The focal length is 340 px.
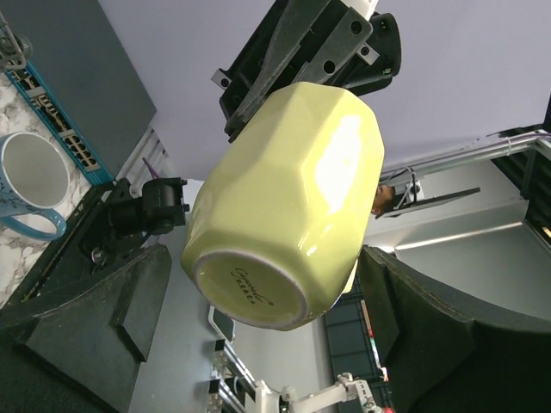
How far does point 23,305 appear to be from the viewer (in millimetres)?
80

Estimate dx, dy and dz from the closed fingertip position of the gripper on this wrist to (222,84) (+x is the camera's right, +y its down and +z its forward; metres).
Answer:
(-0.036, -0.114, 0.105)

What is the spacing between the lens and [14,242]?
0.42 m

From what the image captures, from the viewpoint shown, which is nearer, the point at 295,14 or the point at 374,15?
the point at 295,14

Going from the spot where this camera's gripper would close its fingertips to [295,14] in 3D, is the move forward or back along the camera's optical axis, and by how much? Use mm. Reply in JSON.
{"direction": "forward", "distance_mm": 60}

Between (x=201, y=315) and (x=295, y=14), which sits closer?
(x=295, y=14)

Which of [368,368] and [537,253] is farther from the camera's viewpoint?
[537,253]

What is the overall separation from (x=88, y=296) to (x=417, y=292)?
0.288 feet

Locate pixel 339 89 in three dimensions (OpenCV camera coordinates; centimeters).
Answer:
(2.9, -5.8, 16.0)

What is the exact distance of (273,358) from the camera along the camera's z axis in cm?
248.4

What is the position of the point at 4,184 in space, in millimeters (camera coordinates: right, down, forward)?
(-259, -25, 315)

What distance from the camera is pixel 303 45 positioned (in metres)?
0.23

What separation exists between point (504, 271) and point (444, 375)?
10.607ft

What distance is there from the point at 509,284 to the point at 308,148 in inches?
124.40

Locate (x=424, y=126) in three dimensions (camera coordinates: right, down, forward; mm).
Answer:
(356, -207, 821)

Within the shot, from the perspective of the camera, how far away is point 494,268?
2.77 metres

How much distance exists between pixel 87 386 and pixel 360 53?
0.24m

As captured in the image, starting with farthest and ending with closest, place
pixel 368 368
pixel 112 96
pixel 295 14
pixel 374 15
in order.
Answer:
pixel 368 368 → pixel 112 96 → pixel 374 15 → pixel 295 14

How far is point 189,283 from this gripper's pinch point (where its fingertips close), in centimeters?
74.8

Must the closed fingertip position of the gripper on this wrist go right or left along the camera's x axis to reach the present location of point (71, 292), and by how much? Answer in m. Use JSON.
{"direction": "left", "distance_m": 0.049}

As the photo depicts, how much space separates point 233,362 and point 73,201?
2.110ft

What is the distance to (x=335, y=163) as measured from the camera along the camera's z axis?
0.434 ft

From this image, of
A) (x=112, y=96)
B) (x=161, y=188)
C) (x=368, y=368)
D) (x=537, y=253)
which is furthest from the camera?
(x=537, y=253)

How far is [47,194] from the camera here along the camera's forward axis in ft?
1.23

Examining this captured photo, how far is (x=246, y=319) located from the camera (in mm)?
139

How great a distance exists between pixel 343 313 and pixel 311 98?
2.54 m

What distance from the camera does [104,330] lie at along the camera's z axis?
0.10 meters
